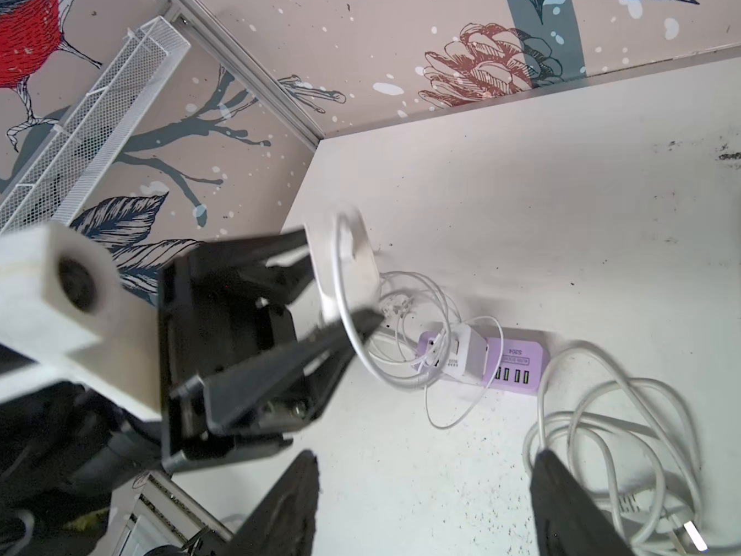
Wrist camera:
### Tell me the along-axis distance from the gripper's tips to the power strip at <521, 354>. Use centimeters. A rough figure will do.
26 cm more.

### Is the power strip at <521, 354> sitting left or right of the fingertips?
Should be right.

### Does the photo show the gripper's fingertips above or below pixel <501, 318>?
In the photo, the gripper's fingertips are below pixel <501, 318>.

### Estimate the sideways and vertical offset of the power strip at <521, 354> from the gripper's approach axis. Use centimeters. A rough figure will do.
Go 11 cm to the right and 19 cm down.

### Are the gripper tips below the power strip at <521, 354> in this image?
Yes.

